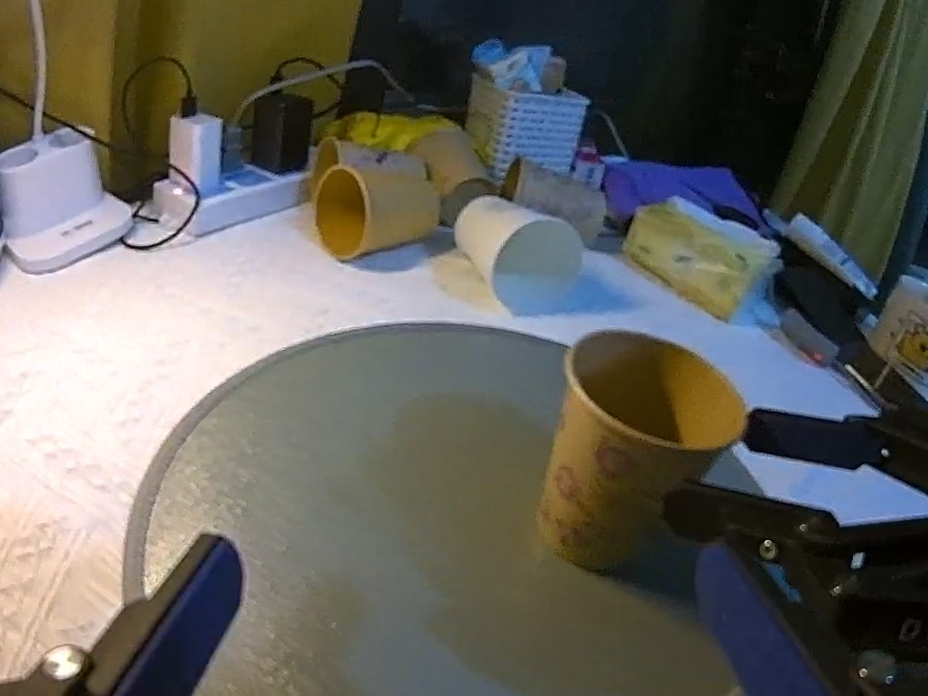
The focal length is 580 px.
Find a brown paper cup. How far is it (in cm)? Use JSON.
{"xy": [650, 415], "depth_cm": 24.0}
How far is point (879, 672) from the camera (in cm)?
6.2
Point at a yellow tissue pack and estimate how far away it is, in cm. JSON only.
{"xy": [719, 264], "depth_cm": 44.4}
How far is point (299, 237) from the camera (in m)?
0.438
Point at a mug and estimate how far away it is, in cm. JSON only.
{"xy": [920, 333], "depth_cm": 41.2}
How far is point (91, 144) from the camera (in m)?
0.361
